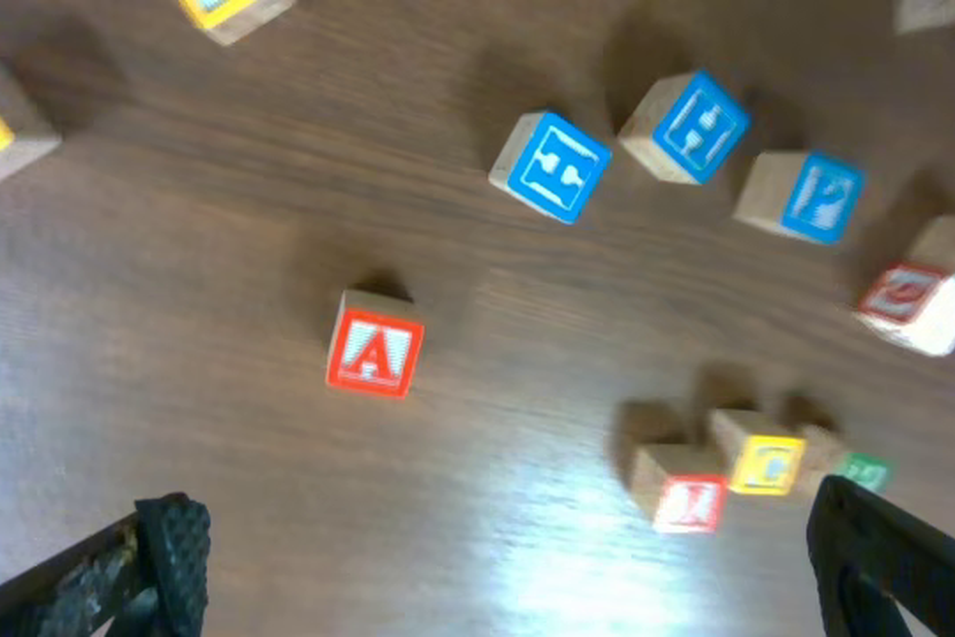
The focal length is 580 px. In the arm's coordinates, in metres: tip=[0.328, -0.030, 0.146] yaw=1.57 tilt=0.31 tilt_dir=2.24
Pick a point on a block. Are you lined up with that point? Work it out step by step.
Block: pixel (375, 347)
Where the gripper would land: (406, 326)
Error right in the picture ≈ -0.012 m
Error up in the picture ≈ -0.007 m
Picture right, in the arm's axes = (cos(yaw), sin(yaw)) = (cos(1.57), sin(1.57)) = (0.001, 1.000)
Picture up, in the arm's axes = (-sin(yaw), cos(yaw)) = (-1.000, 0.001)
Move = error right × picture right + error up × picture up = -0.012 × (0.001, 1.000) + (-0.007) × (-1.000, 0.001) = (0.007, -0.012) m
Target = tip + move = (0.328, -0.030) + (0.007, -0.012) = (0.335, -0.042) m
Distance to move = √(0.007² + (-0.012)²) = 0.014 m
Lined up (within 0.02 m)? 0.014 < 0.02, so yes
